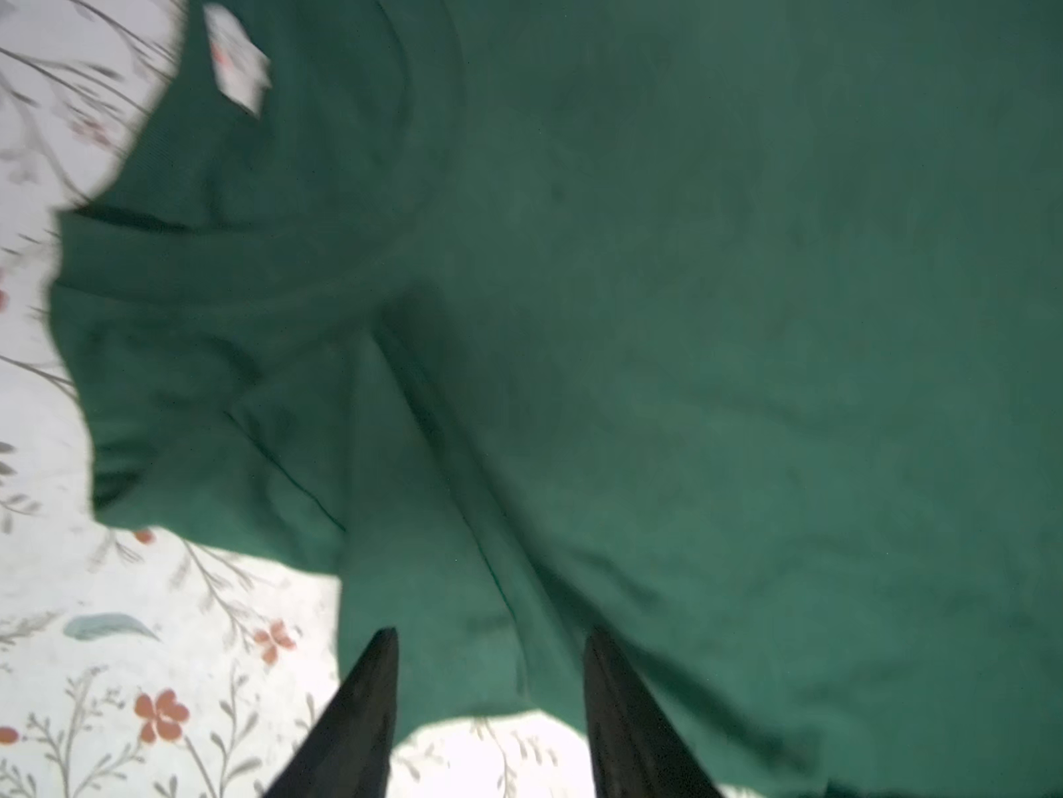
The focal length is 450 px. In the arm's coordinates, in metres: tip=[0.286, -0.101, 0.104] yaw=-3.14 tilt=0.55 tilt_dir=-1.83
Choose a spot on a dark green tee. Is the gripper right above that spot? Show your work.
Dark green tee: pixel (622, 314)
Where the gripper would land: (448, 547)
Error right in the image ≈ 0.076 m
Error up in the image ≈ 0.093 m
Image right, in the arm's axes = (cos(yaw), sin(yaw)) = (cos(-3.14), sin(-3.14)) = (-1.000, -0.002)
Image up, in the arm's axes = (-sin(yaw), cos(yaw)) = (0.002, -1.000)
Move = error right × image right + error up × image up = 0.076 × (-1.000, -0.002) + 0.093 × (0.002, -1.000) = (-0.076, -0.093) m
Target = tip + move = (0.286, -0.101) + (-0.076, -0.093) = (0.210, -0.194) m
Length of the move = √((-0.076)² + (-0.093)²) = 0.120 m
Lined up (within 0.02 m)? 0.120 ≥ 0.02, so no
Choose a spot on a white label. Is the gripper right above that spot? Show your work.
White label: pixel (242, 64)
Where the gripper would land: (448, 547)
Error right in the image ≈ -0.085 m
Error up in the image ≈ 0.183 m
Image right, in the arm's axes = (cos(yaw), sin(yaw)) = (cos(-3.14), sin(-3.14)) = (-1.000, -0.002)
Image up, in the arm's axes = (-sin(yaw), cos(yaw)) = (0.002, -1.000)
Move = error right × image right + error up × image up = -0.085 × (-1.000, -0.002) + 0.183 × (0.002, -1.000) = (0.085, -0.183) m
Target = tip + move = (0.286, -0.101) + (0.085, -0.183) = (0.371, -0.284) m
Length of the move = √(0.085² + (-0.183)²) = 0.202 m
Lined up (within 0.02 m)? 0.202 ≥ 0.02, so no
